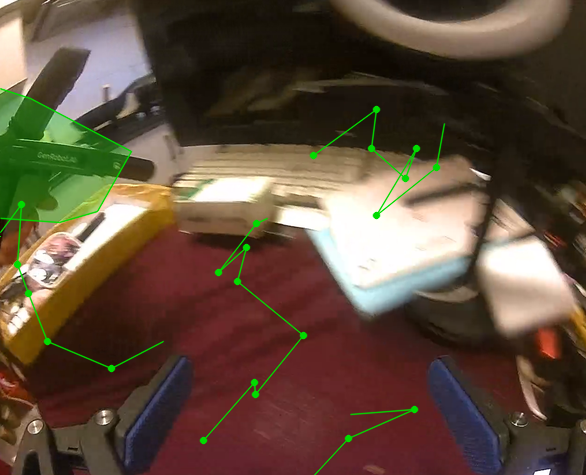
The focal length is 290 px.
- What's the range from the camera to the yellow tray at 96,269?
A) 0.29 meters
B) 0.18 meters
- A) 0.29 meters
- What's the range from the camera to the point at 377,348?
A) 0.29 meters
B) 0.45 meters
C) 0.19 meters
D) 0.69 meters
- C) 0.19 meters
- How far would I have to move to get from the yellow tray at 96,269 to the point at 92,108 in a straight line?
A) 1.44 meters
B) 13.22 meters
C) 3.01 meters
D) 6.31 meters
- A) 1.44 meters
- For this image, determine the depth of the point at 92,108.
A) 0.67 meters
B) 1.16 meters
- B) 1.16 meters
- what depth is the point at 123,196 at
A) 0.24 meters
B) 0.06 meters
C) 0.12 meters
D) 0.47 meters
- D) 0.47 meters
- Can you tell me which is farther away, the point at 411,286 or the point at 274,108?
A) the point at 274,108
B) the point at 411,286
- A) the point at 274,108
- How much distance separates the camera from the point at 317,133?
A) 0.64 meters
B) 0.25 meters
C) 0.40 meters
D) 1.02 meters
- C) 0.40 meters
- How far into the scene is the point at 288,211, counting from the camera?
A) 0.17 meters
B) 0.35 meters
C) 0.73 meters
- B) 0.35 meters
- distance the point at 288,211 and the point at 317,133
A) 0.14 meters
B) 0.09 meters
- A) 0.14 meters
